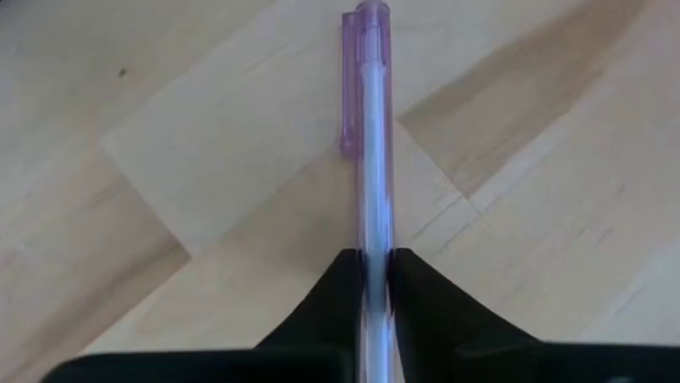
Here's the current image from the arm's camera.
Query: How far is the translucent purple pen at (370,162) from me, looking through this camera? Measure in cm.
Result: 10.0
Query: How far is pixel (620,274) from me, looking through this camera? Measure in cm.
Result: 10.0
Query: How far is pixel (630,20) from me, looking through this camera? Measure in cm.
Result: 10.6
